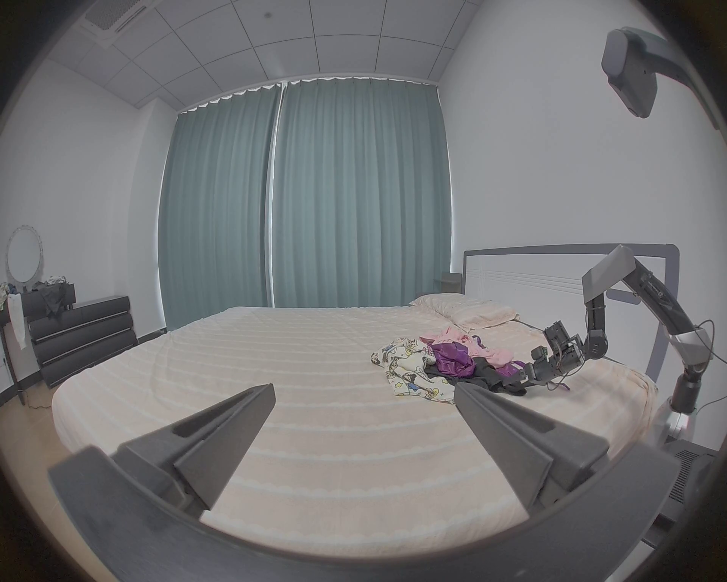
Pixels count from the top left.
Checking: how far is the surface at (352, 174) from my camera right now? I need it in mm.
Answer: About 1700 mm.
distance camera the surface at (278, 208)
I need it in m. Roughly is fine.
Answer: About 1.71 m.
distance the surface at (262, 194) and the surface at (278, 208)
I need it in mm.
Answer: About 238 mm.
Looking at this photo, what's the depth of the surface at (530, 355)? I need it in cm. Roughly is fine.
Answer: About 62 cm.
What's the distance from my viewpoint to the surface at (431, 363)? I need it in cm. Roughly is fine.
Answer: About 58 cm.
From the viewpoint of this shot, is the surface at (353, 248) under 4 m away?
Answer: Yes.
